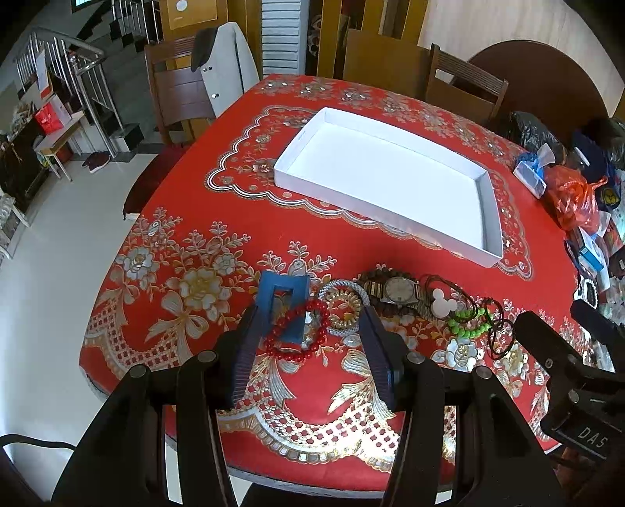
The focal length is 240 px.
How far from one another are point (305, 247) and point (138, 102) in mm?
2391

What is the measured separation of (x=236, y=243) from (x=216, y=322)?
0.318 ft

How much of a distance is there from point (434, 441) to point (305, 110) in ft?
1.764

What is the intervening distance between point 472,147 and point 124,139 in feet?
7.550

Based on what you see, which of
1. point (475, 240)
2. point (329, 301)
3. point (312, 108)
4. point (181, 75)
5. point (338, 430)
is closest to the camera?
point (338, 430)

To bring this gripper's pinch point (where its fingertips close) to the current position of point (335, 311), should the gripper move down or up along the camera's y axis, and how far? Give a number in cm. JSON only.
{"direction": "down", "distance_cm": 2.4}

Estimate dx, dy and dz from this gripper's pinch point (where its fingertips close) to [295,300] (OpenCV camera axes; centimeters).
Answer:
(-1.3, 0.8, 9.1)

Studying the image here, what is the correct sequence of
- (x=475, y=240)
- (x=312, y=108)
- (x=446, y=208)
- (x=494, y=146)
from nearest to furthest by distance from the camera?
1. (x=475, y=240)
2. (x=446, y=208)
3. (x=312, y=108)
4. (x=494, y=146)

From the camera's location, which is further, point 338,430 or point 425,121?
point 425,121

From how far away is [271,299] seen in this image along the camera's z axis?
22.6 centimetres

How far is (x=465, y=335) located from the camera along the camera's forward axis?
0.230 meters

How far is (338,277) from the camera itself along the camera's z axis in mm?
265

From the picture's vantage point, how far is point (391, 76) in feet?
2.596

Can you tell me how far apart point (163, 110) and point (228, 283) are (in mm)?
986

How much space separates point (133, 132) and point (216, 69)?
1.491 meters

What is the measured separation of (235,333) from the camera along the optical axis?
0.091 metres

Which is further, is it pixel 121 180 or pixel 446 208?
pixel 121 180

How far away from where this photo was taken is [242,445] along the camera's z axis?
171mm

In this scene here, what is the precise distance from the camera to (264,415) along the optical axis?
0.622ft

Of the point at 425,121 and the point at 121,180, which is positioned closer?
the point at 425,121

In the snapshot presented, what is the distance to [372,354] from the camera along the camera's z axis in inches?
3.75

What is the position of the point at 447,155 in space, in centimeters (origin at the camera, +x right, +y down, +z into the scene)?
(25.8, -18.7, 36.8)

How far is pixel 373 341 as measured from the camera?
9.4cm

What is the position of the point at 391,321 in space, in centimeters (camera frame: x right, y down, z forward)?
(8.9, 7.1, 24.3)

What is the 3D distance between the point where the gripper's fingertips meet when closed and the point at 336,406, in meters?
0.132

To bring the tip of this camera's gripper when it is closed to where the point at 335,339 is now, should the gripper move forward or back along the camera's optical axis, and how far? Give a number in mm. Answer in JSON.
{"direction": "forward", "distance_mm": 102}

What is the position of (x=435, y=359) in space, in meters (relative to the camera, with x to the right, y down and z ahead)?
(0.139, 0.116, 0.222)
